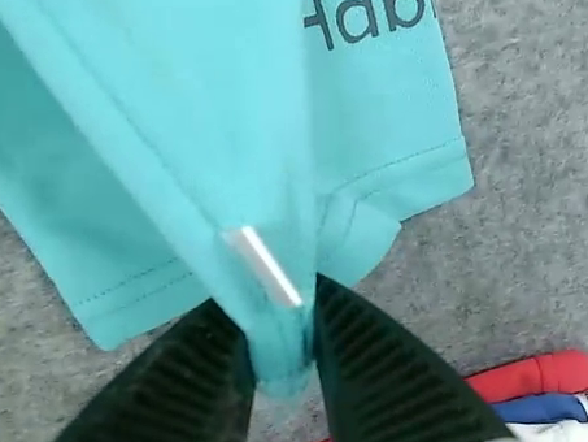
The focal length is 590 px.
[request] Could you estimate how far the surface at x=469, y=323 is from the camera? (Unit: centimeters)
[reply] About 24.4 centimeters.
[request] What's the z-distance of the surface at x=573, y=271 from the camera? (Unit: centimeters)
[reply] About 24.7 centimeters.
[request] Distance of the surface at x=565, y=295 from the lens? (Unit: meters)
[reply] About 0.252 meters.
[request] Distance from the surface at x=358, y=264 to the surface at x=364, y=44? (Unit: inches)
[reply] About 2.9 inches.
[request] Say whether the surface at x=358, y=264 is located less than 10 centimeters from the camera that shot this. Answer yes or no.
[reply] No.
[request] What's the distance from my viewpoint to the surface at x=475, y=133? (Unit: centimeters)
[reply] About 21.2 centimeters.
